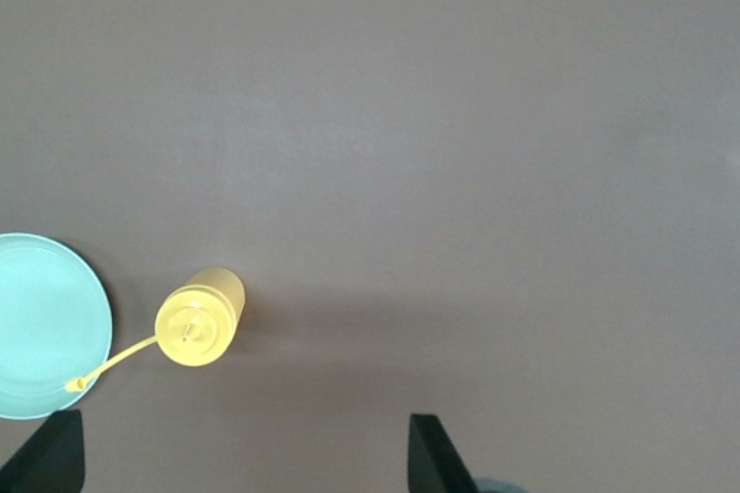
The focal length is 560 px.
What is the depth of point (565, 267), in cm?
59.7
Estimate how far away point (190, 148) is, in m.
0.598
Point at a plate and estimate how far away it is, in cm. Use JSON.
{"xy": [17, 308], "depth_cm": 59.9}
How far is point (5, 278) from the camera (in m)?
0.597
